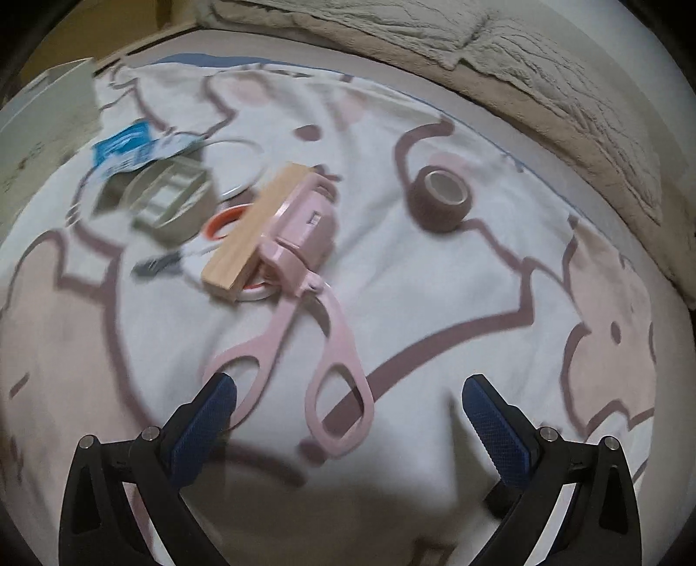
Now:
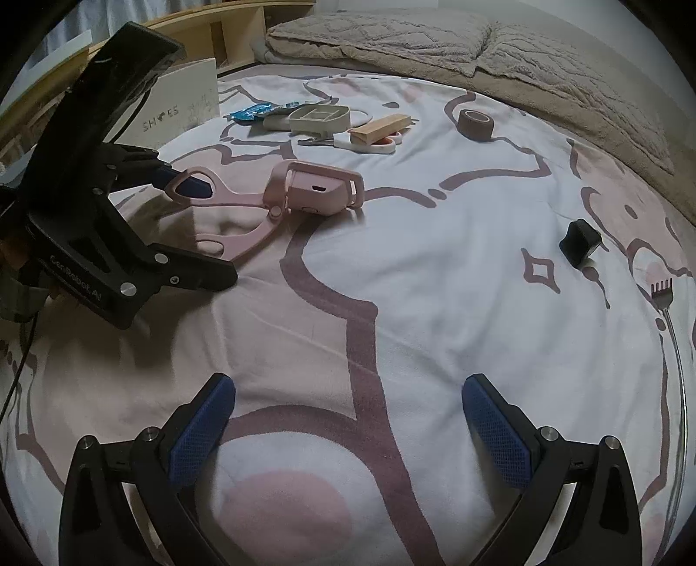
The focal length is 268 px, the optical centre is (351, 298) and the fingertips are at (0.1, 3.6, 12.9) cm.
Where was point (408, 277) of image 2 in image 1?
out of view
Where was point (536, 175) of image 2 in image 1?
[509, 323]
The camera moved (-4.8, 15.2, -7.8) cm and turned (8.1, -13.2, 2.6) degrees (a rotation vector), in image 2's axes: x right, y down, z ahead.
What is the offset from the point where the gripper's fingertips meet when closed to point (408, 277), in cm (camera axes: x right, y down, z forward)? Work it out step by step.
Same point in image 1: out of view, so can't triangulate
Depth ~ 13.0 cm
Right of the camera = (x - centre x) * depth / focal length = (408 - 351) * 13.0 / 268 = 2.8 cm
Down from the camera = (y - centre y) * depth / focal length = (277 - 298) * 13.0 / 268 = -1.0 cm
Offset = (right, down, depth) - fingertips = (2.8, -1.0, 13.0) - (0.1, 3.6, 12.9) = (2.7, -4.6, 0.1) cm
If I closed now, would that point be between the fingertips? no
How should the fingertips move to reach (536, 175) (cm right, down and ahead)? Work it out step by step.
Same point in image 1: (509, 323)
Lens distortion: too large to triangulate
Depth ~ 19.9 cm
Right of the camera ~ 18.5 cm
Down from the camera ~ -12.3 cm
Offset = (right, down, depth) - fingertips = (18.5, -12.3, 19.9) - (0.1, 3.6, 12.9) = (18.4, -15.9, 7.0) cm
If I closed now, would that point be between the fingertips? no
